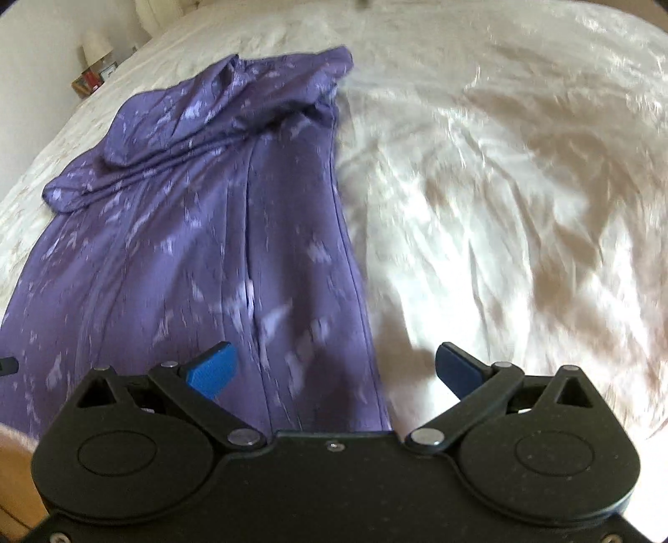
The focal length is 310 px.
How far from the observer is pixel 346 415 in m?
0.145

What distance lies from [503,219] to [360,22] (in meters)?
0.549

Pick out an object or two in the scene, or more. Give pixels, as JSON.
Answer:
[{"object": "lamp", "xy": [97, 46]}]

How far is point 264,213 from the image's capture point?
208 millimetres

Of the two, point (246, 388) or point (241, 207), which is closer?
point (246, 388)

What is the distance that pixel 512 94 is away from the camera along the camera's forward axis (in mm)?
227

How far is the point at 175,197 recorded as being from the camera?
0.237 metres

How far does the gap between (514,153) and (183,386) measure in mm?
253

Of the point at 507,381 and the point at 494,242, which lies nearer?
the point at 507,381

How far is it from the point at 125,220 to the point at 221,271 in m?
0.156

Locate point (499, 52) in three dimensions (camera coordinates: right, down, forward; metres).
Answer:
(0.197, -0.282, 0.265)

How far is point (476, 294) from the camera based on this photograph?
0.552 ft

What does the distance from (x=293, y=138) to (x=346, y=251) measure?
0.128m

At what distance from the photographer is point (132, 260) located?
0.682ft

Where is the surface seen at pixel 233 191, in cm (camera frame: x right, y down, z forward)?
(-8.2, -7.0, 22.5)

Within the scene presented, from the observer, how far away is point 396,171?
21.4cm

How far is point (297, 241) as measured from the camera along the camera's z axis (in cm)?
19.1

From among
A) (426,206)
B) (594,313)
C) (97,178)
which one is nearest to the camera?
(594,313)
